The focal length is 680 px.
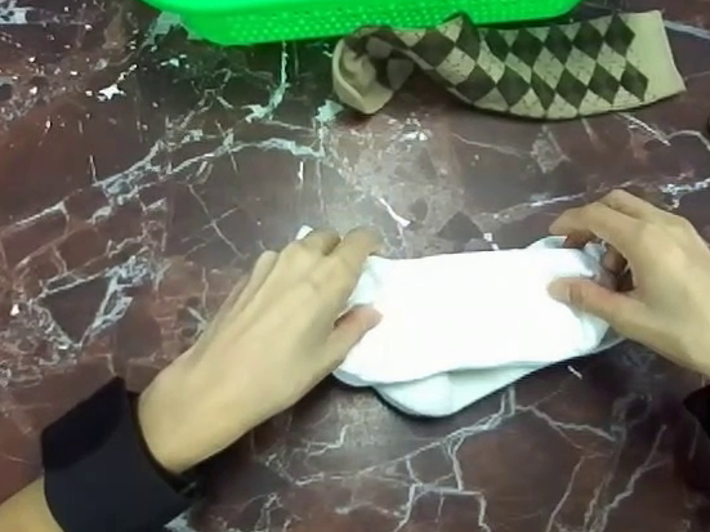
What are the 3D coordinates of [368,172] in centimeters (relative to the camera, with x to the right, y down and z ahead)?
(1.0, -6.7, 49.3)

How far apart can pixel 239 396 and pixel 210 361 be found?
2.3 cm

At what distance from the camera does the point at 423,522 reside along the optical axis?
1.414ft

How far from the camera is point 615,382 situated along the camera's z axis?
0.460m

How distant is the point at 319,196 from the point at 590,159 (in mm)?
206

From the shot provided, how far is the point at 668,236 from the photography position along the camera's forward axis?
1.186 feet

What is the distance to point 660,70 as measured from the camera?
515mm

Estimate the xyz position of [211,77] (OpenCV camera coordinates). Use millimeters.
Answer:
(-105, -138, 509)

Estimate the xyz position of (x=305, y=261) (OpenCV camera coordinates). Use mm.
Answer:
(-26, -2, 357)

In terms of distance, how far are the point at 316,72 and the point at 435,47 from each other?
0.332ft

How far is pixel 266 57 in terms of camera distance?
516 millimetres

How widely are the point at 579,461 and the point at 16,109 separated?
1.508 feet

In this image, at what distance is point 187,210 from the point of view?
0.482 meters

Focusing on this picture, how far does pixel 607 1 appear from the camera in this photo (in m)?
0.542

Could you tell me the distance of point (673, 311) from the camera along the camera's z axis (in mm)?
356

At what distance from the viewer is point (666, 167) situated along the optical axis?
50.5cm

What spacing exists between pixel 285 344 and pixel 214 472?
144 mm
